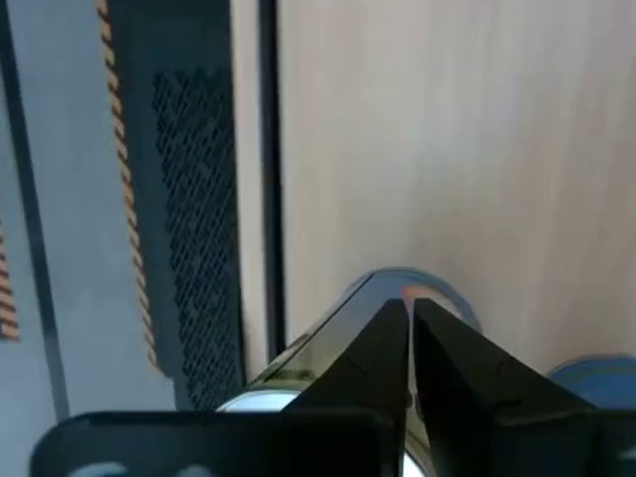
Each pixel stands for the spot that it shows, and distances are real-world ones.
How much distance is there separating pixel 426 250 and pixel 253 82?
10.4cm

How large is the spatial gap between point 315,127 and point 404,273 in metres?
0.069

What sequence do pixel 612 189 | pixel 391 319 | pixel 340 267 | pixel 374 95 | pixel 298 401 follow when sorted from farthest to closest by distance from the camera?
pixel 340 267
pixel 374 95
pixel 612 189
pixel 391 319
pixel 298 401

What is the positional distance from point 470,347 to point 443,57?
0.121 metres

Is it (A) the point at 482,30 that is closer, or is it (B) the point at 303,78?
(A) the point at 482,30

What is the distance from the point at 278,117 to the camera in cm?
19.4

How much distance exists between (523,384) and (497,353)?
1.1cm

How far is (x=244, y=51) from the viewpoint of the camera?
0.659 feet

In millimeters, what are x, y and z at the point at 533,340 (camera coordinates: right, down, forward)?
(83, 39, 168)

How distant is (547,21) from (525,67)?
0.015 m

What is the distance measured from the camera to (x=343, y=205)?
187mm

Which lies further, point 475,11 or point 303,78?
point 303,78

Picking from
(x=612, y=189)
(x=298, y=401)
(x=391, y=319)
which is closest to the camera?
(x=298, y=401)

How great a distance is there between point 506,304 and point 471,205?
41 mm

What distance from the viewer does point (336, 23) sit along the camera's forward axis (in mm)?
173

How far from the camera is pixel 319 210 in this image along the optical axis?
0.192 m

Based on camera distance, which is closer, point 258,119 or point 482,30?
point 482,30

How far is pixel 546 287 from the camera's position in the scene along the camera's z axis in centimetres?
16.2

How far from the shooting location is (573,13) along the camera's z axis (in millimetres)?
142

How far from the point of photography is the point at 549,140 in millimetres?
152

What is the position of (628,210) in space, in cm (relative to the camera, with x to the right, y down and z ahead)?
(10.7, -1.0, 14.7)

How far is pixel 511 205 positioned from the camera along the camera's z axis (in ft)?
0.530

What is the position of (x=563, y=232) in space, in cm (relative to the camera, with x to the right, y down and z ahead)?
(8.8, -0.2, 15.6)
